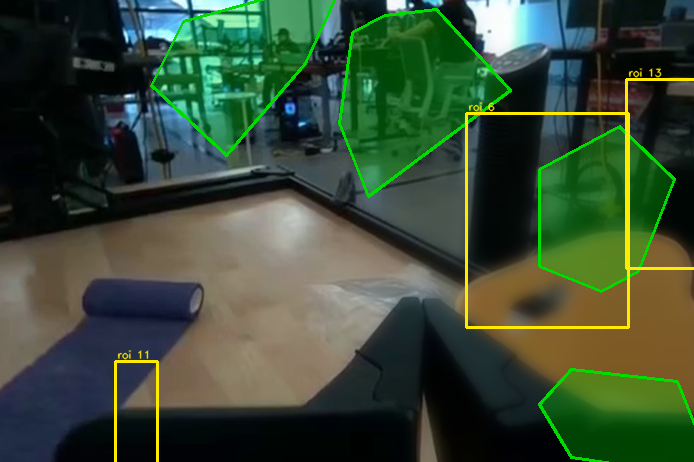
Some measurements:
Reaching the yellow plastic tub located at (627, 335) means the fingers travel 15.7cm to the right, 11.3cm down and 16.7cm forward.
